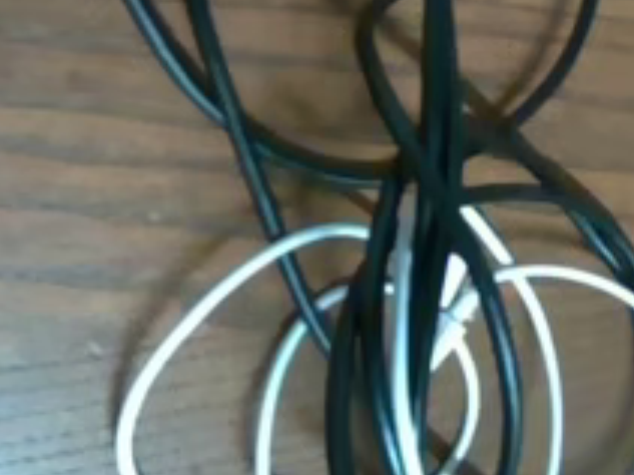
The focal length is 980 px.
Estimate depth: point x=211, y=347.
~235 mm
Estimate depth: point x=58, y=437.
~222 mm
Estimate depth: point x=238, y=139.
~224 mm
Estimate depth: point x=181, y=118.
~225 mm
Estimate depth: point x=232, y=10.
~226 mm
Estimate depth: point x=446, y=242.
~203 mm
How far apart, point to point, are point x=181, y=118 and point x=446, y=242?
~66 mm
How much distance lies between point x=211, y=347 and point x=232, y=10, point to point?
~77 mm
